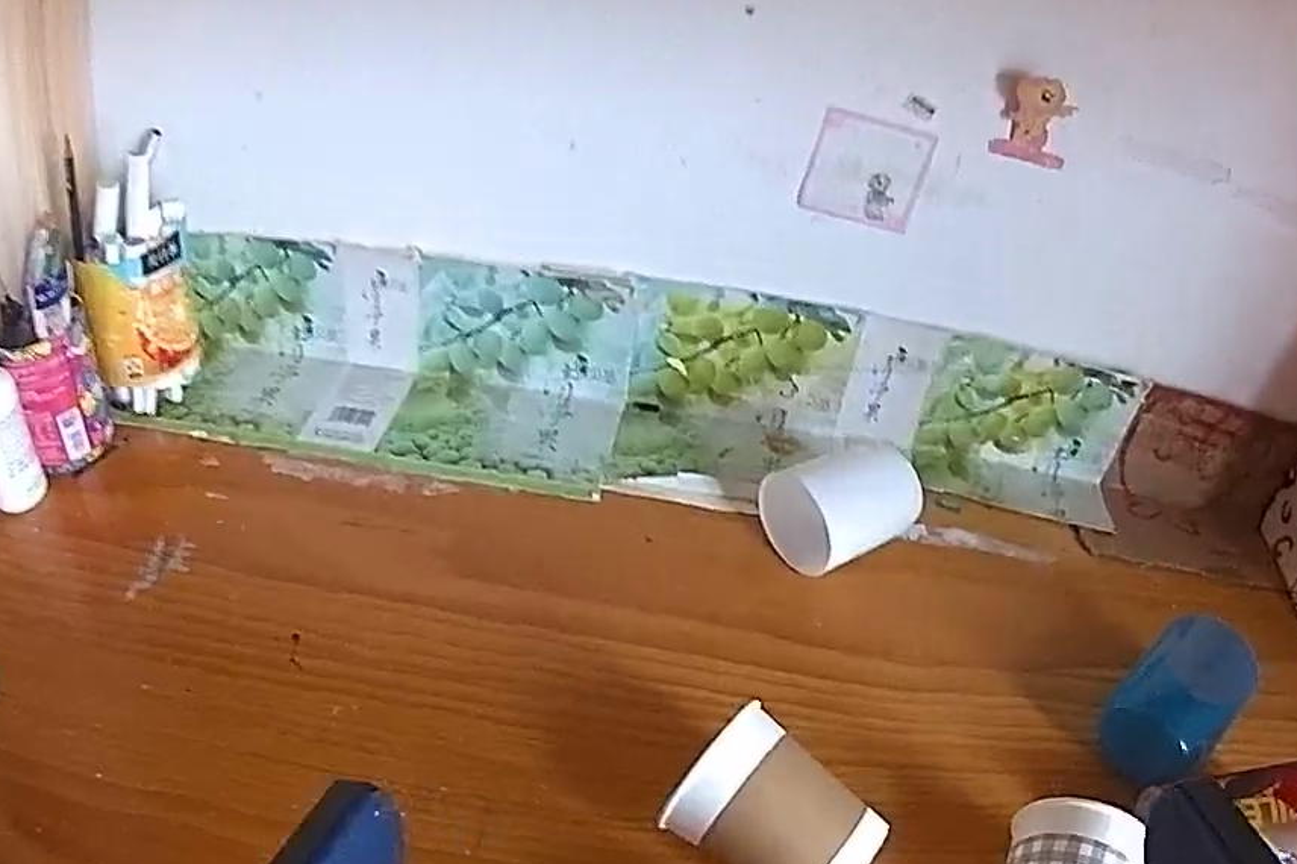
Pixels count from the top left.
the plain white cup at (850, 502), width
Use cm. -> 6.1 centimetres.
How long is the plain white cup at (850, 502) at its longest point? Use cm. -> 10.0 centimetres.
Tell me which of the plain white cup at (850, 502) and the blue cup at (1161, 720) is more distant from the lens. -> The plain white cup.
